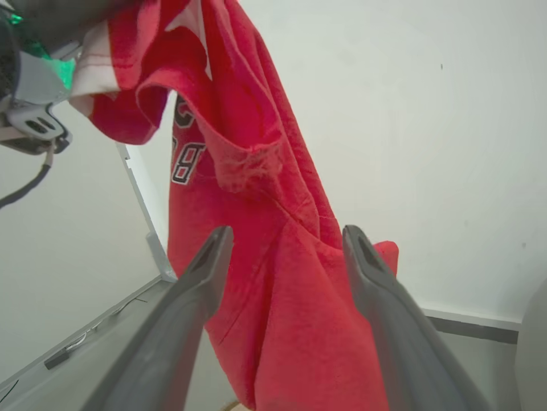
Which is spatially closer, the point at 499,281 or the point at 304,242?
the point at 304,242

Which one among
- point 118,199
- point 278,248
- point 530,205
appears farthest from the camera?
point 118,199

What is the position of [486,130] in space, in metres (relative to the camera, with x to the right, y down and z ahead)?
(0.363, -0.128, 0.438)

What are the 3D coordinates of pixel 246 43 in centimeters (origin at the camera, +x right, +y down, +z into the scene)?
(-1.4, -8.1, 13.9)

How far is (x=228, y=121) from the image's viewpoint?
13.9 centimetres

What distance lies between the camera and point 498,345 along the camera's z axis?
55.4cm

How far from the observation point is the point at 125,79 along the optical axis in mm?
124

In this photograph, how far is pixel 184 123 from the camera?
0.495 ft

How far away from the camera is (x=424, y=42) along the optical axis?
1.446 feet

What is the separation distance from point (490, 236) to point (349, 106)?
37.2 cm

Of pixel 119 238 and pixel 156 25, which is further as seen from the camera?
pixel 119 238

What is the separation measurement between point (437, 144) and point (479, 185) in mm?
107

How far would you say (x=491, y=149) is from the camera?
0.445 metres

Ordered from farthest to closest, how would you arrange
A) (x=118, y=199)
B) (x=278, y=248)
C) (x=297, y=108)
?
1. (x=118, y=199)
2. (x=297, y=108)
3. (x=278, y=248)

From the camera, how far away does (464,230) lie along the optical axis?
0.516 metres

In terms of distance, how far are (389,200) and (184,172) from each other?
1.681 feet

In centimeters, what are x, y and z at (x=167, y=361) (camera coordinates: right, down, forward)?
(-2.4, 3.5, 6.3)

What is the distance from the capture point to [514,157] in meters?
0.430

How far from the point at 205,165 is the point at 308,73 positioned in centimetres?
49.5

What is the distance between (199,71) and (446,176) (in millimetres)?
514

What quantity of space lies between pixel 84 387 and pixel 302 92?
34.26 inches

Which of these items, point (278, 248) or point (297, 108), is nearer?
point (278, 248)

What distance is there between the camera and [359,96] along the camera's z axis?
0.530m
